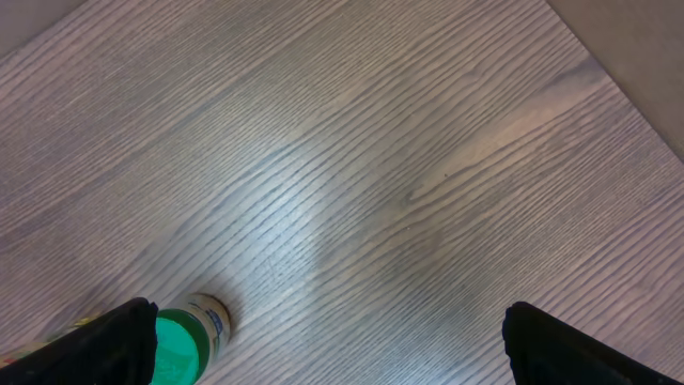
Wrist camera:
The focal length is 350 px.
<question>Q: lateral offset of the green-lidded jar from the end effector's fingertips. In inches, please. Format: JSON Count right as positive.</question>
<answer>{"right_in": -4.6}</answer>
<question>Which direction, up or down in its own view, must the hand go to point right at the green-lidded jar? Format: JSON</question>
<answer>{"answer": "down"}</answer>
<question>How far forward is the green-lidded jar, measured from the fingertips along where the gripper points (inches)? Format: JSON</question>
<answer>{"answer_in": 5.2}</answer>
